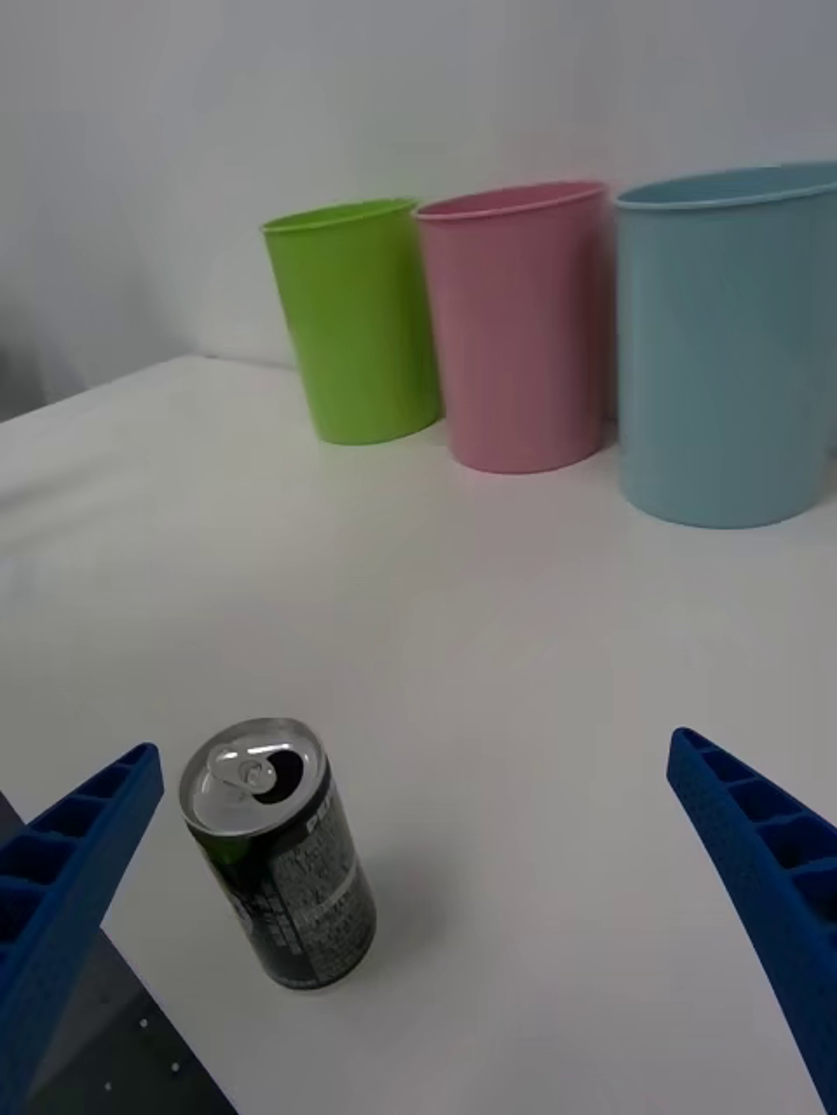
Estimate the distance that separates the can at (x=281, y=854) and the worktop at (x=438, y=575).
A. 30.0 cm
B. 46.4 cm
A
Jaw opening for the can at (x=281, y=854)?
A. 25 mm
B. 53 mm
B
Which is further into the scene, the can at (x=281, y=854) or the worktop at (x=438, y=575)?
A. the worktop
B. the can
A
